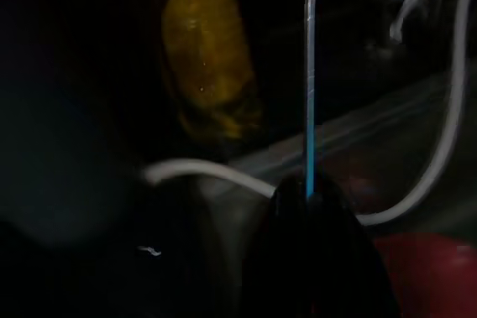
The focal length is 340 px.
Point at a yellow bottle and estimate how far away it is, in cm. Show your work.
Pixel: (206, 63)
Edge pixels: (165, 55), (245, 36)
Apparent size = sqrt((245 - 165)**2 + (55 - 36)**2) = 82 px
Real size ~ 7.1 cm
Distance = focal length * real size / apparent size = 340 * 7.1 / 82 = 29.4 cm
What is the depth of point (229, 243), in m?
0.270
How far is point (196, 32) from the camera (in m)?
0.287
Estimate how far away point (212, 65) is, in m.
0.304
